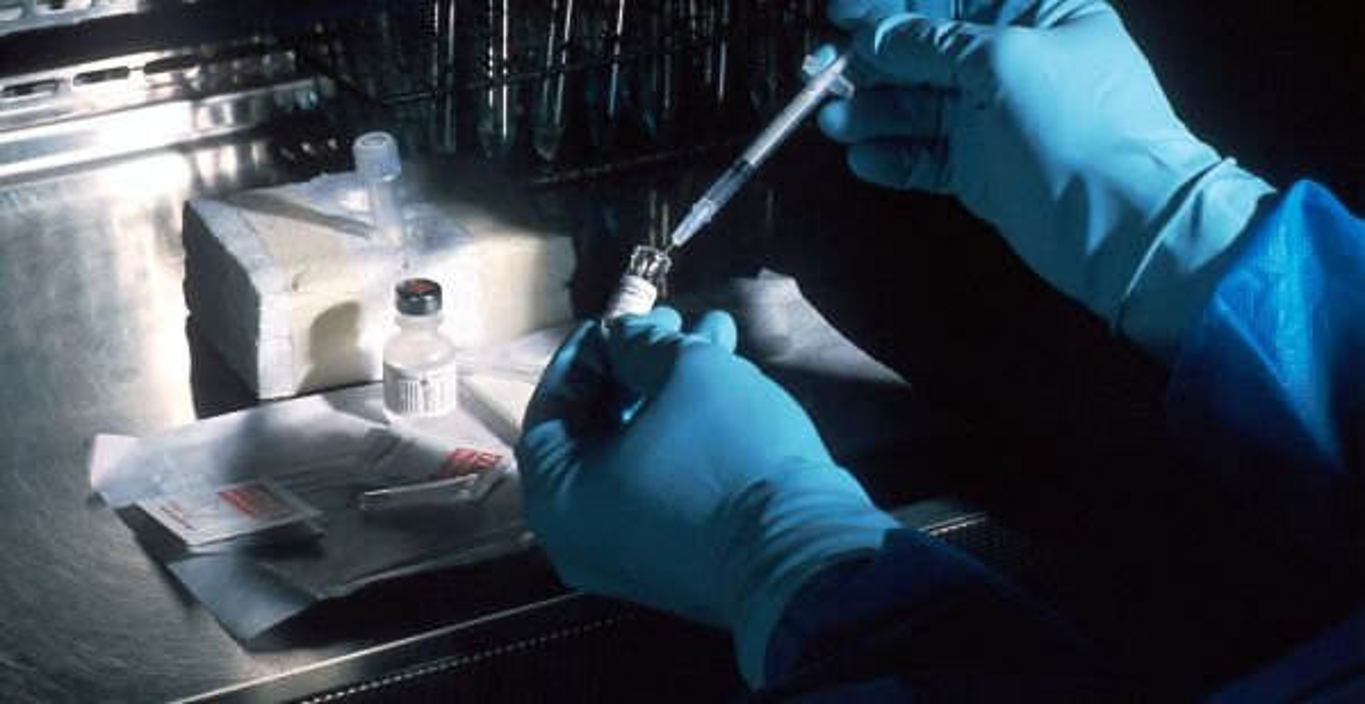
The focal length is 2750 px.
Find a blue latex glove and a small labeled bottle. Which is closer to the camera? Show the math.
Blue latex glove: pixel (684, 477), depth ≈ 100.3 cm
Small labeled bottle: pixel (418, 358), depth ≈ 114.1 cm
Comparison: 100.3 < 114.1
Closer to the camera: blue latex glove
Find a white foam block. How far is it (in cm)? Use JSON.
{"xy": [342, 279], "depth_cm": 116.4}
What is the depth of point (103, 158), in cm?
134.8
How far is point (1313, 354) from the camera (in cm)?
102.0
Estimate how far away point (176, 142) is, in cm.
136.6
